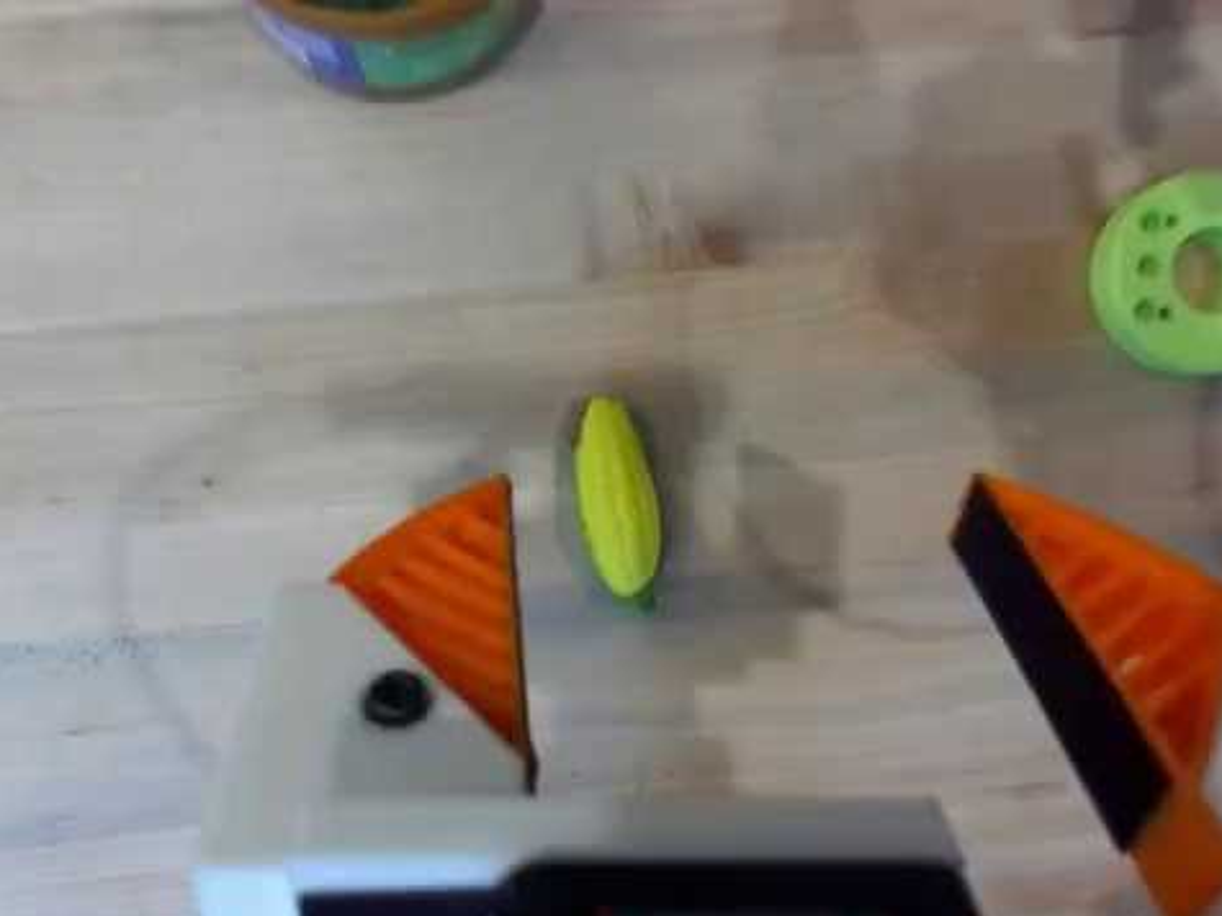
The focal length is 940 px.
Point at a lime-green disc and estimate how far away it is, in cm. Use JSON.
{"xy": [1212, 209], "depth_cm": 40.4}
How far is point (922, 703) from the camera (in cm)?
42.5
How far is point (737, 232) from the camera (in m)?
0.420
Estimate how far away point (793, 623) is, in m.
0.423
